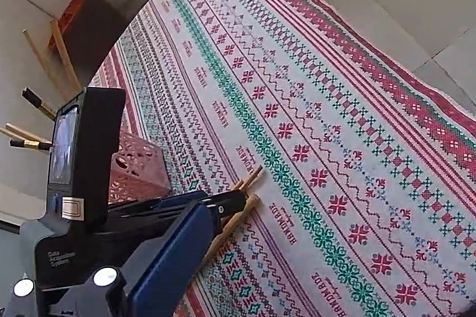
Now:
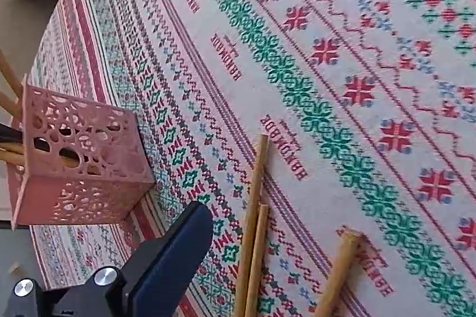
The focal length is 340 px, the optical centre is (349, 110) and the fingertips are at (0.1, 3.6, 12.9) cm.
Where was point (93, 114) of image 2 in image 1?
[129, 141]
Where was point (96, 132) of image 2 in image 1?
[135, 157]
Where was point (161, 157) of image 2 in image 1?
[182, 186]
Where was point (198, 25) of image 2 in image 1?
[206, 96]
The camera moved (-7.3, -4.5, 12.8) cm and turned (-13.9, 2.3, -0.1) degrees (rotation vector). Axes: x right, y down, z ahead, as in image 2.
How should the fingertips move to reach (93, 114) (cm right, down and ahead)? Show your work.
Same point in image 1: (129, 141)
Lens distortion: too large to triangulate
Depth by eye ≈ 19.1 cm
Right of the camera ≈ -18.2 cm
Down from the camera ≈ 0.3 cm
Offset = (right, down, depth) − fingertips = (-18.2, 0.3, 19.1) − (0.1, 3.6, 12.9) = (-18.3, -3.3, 6.2) cm
Between the fingers? no
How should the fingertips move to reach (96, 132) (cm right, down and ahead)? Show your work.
Same point in image 1: (135, 157)
Lens distortion: too large to triangulate
Depth by eye ≈ 18.5 cm
Right of the camera ≈ -17.3 cm
Down from the camera ≈ 1.5 cm
Offset = (right, down, depth) − fingertips = (-17.3, 1.5, 18.5) − (0.1, 3.6, 12.9) = (-17.4, -2.1, 5.6) cm
Between the fingers? no
